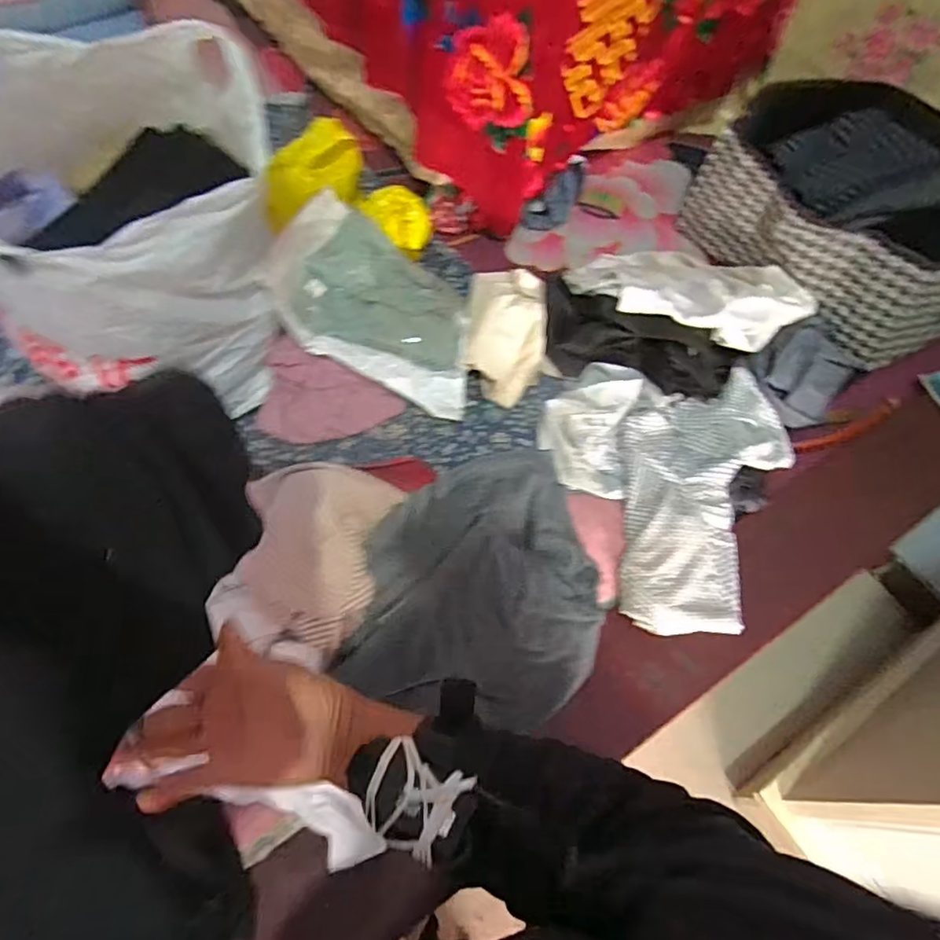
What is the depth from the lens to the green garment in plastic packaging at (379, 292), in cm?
75.9
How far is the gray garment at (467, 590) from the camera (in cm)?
60.5
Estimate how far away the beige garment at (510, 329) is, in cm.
79.2
